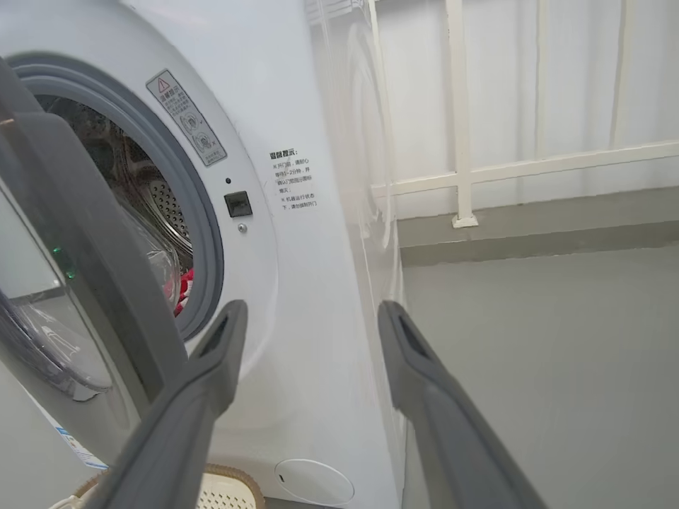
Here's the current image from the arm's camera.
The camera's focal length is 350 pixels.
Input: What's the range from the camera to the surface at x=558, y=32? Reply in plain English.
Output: 0.896 metres.
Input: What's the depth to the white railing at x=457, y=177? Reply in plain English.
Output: The camera is 1.014 metres from the white railing at x=457, y=177.
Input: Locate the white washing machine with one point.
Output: x=303, y=296
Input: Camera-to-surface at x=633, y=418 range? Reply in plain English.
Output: It's about 0.524 metres away.
